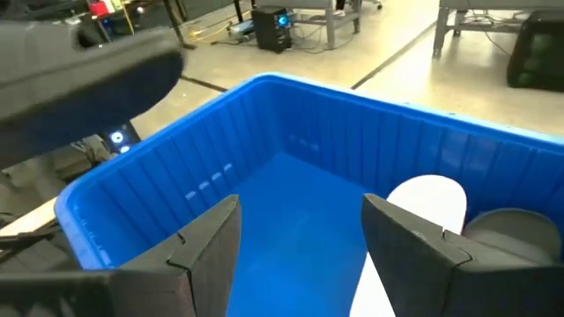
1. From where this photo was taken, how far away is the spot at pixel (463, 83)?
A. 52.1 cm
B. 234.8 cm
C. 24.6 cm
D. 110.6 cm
B.
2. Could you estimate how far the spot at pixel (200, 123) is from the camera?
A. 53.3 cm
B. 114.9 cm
A.
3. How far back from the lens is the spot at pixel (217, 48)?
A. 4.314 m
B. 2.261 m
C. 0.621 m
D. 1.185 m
A.
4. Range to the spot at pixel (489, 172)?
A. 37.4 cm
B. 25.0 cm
A.
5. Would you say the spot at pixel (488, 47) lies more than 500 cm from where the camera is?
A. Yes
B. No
B.
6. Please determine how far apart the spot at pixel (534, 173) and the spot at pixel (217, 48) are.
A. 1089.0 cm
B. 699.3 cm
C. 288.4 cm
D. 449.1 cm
D.
